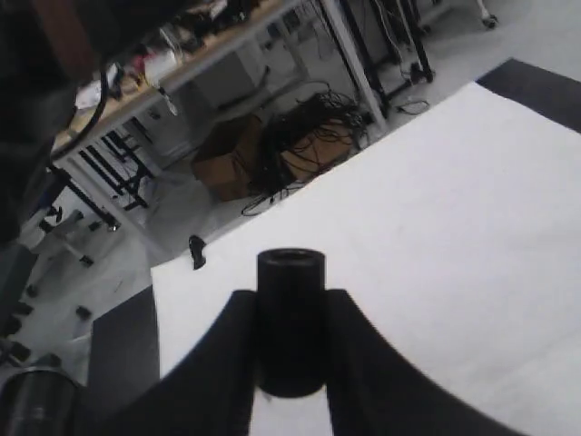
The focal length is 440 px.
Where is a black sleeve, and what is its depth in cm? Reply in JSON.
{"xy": [290, 273], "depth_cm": 10.3}
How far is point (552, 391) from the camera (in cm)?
34.7
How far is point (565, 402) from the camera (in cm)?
33.7
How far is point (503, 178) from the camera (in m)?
0.526
